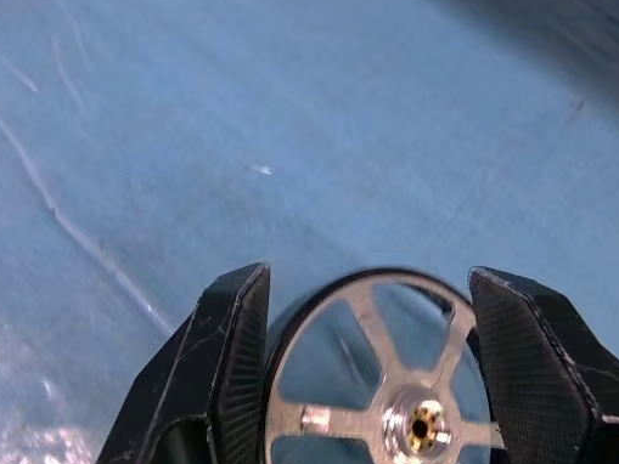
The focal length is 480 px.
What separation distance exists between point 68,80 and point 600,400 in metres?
0.18

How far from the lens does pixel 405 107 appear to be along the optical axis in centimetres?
21.9

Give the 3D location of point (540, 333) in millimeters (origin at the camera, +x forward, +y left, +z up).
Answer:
(72, -35, -16)

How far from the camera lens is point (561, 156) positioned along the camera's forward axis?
23.3 centimetres

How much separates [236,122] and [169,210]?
4.8 centimetres

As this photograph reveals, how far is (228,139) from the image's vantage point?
179 millimetres

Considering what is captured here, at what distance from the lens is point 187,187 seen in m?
0.16

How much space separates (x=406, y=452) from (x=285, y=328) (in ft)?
0.15

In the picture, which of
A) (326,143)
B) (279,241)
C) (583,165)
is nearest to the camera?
(279,241)

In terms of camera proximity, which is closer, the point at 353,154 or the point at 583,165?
the point at 353,154

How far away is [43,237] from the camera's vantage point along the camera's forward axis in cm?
14.1

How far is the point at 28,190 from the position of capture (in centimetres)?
14.8

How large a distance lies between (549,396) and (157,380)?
2.23 inches

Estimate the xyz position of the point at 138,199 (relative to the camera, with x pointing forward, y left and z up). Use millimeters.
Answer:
(156, 55, 10)

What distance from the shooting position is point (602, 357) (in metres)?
0.07

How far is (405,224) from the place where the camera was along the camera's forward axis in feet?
0.59

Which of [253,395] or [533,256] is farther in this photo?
[533,256]
